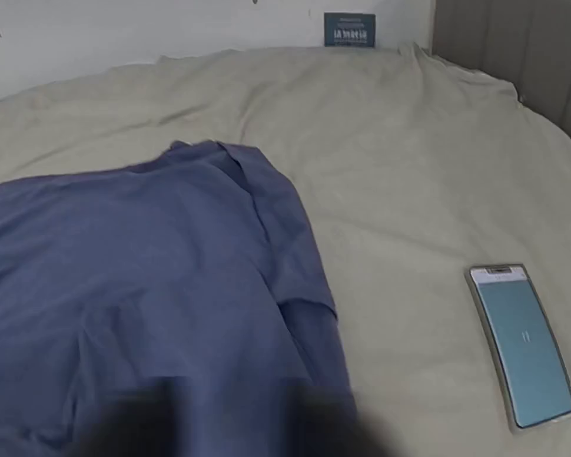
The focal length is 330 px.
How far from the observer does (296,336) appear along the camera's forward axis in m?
0.248

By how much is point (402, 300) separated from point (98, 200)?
354mm

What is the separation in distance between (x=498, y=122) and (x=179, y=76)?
2.348 feet

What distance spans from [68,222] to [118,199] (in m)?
0.068

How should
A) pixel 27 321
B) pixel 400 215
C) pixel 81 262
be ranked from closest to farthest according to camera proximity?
pixel 27 321, pixel 81 262, pixel 400 215

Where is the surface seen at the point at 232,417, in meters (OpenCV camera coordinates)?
(-0.029, 0.118, 0.185)

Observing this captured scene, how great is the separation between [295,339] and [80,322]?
7.52 inches

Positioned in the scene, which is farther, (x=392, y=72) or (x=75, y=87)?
(x=75, y=87)

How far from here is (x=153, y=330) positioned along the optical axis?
24.5cm

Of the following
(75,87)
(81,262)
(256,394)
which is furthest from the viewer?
(75,87)

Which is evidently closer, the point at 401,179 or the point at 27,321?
the point at 27,321

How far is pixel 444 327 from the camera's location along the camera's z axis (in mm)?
269

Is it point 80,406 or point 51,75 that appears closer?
point 80,406

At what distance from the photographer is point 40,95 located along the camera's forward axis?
0.775m

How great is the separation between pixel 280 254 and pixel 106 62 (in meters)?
1.099

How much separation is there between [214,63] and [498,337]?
881 mm

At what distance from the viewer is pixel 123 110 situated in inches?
22.68

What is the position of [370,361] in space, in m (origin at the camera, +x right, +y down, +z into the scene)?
(0.069, 0.103, 0.247)

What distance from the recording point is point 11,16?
30.05 inches

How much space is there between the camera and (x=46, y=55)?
898 mm

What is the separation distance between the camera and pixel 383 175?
0.414 metres

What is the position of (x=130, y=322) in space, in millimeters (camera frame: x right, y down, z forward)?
(-129, 80, 253)

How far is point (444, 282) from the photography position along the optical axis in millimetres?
302
